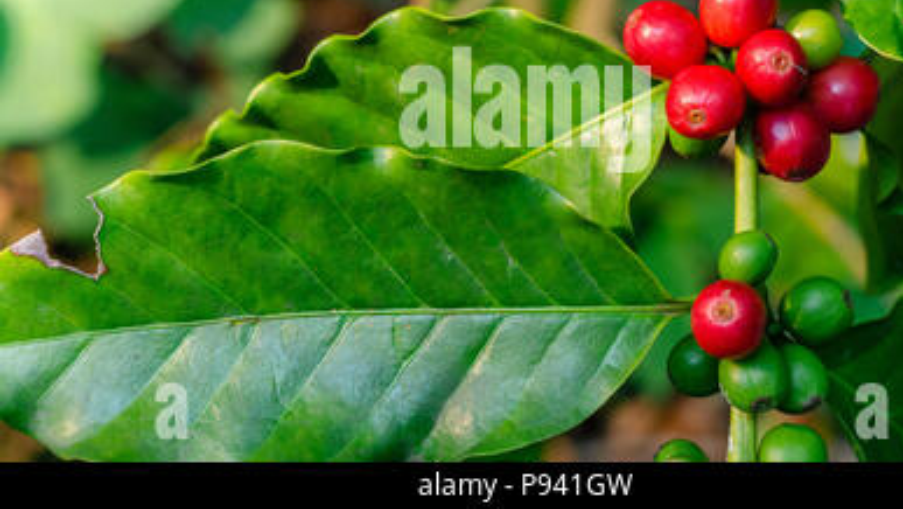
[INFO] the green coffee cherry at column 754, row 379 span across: 1 cm
